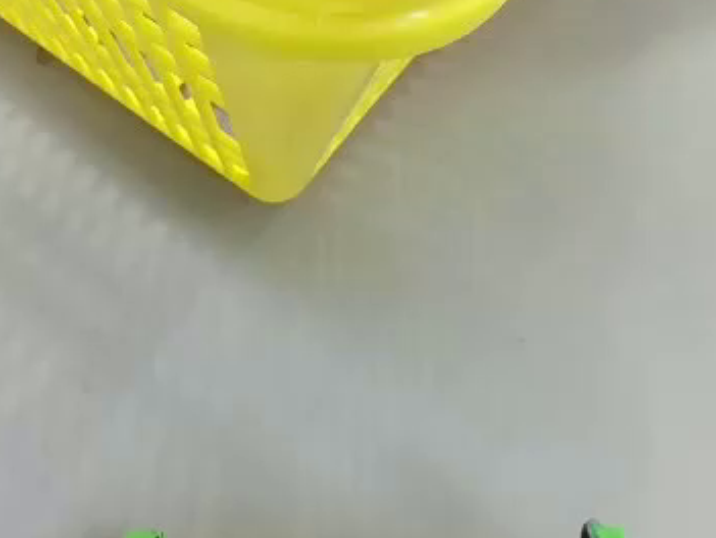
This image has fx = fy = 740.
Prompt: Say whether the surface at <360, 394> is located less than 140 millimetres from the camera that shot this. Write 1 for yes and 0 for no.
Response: 0

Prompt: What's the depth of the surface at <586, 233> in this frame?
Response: That's 278 millimetres.

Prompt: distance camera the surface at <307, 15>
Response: The camera is 80 millimetres from the surface at <307, 15>.

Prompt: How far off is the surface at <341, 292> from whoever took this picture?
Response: It's 260 millimetres away.

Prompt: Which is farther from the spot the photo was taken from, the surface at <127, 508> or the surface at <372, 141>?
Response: The more distant is the surface at <372, 141>.

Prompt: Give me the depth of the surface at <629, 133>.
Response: Estimated at 292 millimetres.

